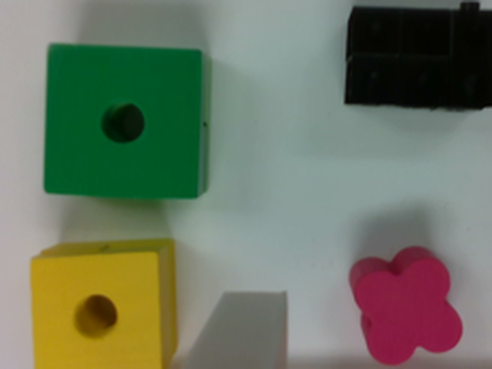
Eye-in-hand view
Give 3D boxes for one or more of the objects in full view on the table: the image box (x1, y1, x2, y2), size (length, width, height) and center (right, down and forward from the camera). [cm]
1. pink flower-shaped block: [350, 246, 462, 365], [4.0, 3.9, 2.6], [6.7, 4.9, 27.7] cm
2. green wooden cube: [45, 45, 210, 199], [6.1, 5.9, 2.9], [-4.5, -2.6, 27.8] cm

